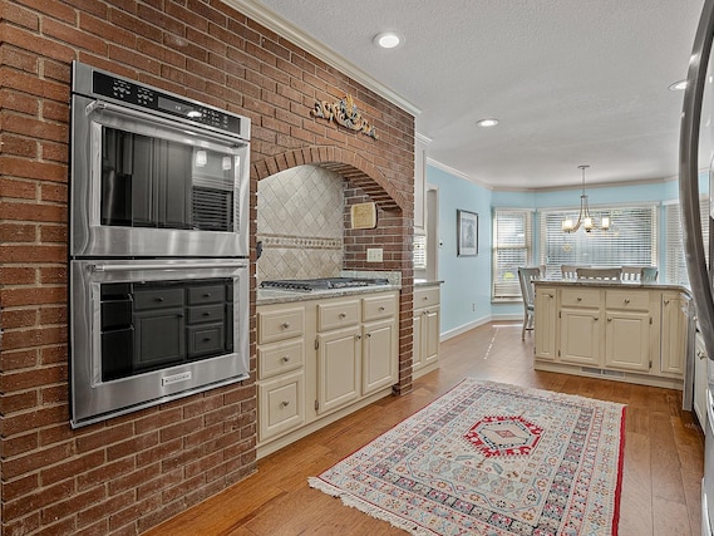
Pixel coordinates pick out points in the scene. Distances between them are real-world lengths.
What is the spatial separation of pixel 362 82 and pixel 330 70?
354 millimetres

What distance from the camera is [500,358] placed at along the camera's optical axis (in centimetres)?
482

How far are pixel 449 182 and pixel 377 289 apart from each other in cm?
347

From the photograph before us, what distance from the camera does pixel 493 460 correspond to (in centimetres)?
236

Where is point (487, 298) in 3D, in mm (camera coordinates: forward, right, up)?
(7531, 2287, -528)

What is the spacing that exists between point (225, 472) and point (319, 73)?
7.61ft

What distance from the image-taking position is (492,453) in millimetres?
2429

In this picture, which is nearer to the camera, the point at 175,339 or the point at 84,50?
the point at 84,50

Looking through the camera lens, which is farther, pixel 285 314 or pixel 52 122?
pixel 285 314

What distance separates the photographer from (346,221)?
3.86 m

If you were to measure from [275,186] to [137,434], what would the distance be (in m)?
1.97

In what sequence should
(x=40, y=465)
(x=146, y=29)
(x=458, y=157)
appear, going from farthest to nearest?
(x=458, y=157) → (x=146, y=29) → (x=40, y=465)

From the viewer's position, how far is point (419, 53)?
2.69 meters

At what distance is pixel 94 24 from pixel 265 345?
1602mm

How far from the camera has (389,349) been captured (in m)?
3.39

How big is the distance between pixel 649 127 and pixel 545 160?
146 cm

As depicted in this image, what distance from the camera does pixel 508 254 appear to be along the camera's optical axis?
7750 millimetres

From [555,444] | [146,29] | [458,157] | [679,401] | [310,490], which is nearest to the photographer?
[146,29]

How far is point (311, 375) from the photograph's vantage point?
2669 mm

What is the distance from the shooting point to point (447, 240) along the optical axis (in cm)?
604

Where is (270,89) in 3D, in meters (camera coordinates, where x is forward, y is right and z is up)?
(2.32, -0.47, 0.96)

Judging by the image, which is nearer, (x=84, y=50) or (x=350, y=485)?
(x=84, y=50)

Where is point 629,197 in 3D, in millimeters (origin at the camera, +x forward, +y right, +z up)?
(6987, 4425, 1141)
